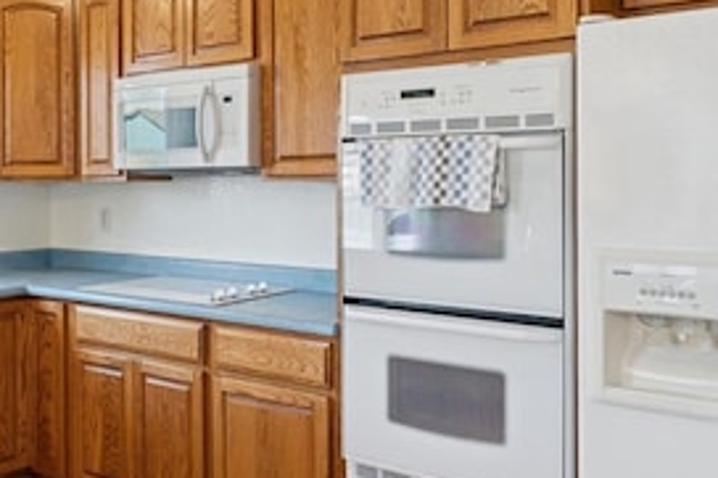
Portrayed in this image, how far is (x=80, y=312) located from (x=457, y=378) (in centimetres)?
164

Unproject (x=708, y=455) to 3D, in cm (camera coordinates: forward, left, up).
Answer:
(183, -73, -45)

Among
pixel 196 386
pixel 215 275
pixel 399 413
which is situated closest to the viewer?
pixel 399 413

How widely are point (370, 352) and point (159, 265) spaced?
1600 mm

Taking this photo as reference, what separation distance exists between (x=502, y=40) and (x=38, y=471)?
2599 mm

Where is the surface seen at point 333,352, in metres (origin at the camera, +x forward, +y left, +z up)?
(2.53, 0.09, -0.35)

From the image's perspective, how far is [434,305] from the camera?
2.28 metres

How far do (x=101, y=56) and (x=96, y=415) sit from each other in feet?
5.04

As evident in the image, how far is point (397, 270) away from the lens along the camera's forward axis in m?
2.34

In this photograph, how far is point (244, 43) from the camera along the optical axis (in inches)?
117

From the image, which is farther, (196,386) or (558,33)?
(196,386)

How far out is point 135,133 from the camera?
3198mm

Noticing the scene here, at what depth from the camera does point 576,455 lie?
2107mm

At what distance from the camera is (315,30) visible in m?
2.82

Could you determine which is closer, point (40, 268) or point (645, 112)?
point (645, 112)

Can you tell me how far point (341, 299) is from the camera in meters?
2.46

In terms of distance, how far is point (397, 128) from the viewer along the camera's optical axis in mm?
2309

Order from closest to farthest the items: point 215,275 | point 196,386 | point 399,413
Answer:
point 399,413
point 196,386
point 215,275

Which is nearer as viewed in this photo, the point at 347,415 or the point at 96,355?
the point at 347,415

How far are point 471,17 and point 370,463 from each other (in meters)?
1.32

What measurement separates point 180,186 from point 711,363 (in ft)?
7.88

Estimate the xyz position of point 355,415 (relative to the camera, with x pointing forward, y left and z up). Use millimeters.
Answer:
(2444, 25, -530)

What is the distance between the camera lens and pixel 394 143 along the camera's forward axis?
7.51ft
